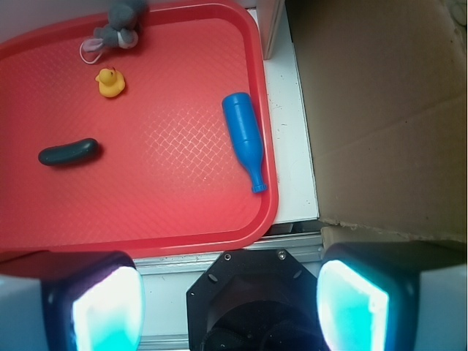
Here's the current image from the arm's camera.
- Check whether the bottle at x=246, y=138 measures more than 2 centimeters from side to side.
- Yes.
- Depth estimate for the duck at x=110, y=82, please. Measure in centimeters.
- 27.9 centimeters.
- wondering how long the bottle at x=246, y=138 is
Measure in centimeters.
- 11.3 centimeters.
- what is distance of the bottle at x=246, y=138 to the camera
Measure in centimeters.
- 26.0 centimeters.
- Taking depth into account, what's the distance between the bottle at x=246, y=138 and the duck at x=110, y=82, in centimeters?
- 17.3 centimeters.
